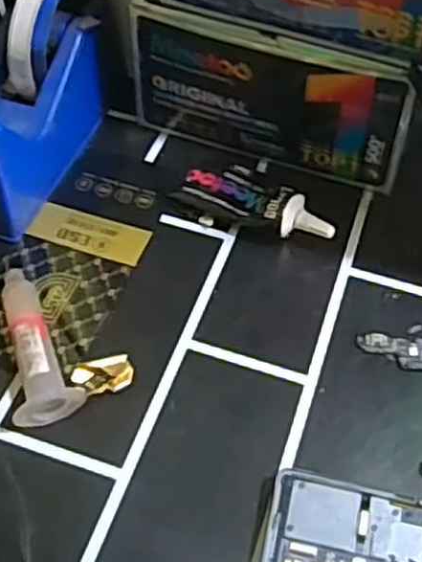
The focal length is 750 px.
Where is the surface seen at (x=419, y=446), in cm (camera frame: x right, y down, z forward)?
(10.3, 8.0, 37.5)

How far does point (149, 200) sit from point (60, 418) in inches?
5.86

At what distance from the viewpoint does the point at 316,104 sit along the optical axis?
0.427 metres

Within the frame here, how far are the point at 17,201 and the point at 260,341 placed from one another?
0.528 ft

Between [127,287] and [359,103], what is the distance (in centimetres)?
16.8

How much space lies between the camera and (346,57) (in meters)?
0.401

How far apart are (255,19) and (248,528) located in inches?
10.32

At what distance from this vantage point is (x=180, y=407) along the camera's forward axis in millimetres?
388

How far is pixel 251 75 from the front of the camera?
1.403 ft

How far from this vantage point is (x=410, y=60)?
0.383 metres

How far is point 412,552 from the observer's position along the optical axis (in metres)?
0.342

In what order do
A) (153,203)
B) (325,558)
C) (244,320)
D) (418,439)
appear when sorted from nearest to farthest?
(325,558), (418,439), (244,320), (153,203)

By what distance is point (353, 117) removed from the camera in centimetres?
42.5

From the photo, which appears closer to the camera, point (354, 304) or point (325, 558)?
point (325, 558)

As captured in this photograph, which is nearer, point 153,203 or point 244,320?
point 244,320

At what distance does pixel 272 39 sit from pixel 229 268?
0.438ft

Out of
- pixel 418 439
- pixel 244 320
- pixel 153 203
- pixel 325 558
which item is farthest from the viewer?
pixel 153 203

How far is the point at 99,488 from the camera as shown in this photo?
1.195 feet

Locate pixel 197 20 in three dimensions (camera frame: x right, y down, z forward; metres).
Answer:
(-0.008, -0.150, 0.419)

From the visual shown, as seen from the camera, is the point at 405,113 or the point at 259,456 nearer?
the point at 259,456

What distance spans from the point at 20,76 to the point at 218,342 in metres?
0.196

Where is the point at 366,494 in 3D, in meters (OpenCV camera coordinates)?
(0.073, 0.097, 0.355)

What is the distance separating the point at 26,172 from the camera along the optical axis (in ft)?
1.432
